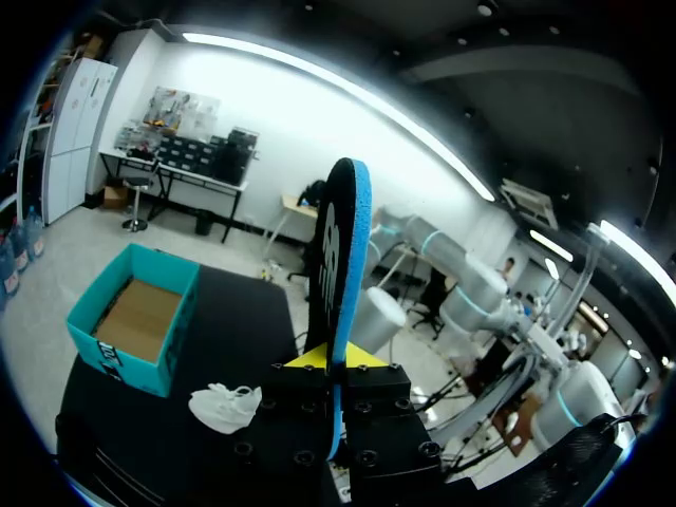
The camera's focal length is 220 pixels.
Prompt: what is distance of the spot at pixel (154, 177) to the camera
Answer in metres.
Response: 2.292 metres

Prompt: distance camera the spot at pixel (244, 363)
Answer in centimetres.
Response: 57.1 centimetres

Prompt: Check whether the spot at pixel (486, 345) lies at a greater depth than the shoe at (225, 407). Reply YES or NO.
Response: YES

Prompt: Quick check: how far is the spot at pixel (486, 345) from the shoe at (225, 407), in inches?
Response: 171.9 inches

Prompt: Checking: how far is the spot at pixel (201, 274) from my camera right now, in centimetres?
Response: 80.8 centimetres

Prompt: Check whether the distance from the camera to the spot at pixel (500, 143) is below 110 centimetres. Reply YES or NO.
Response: NO

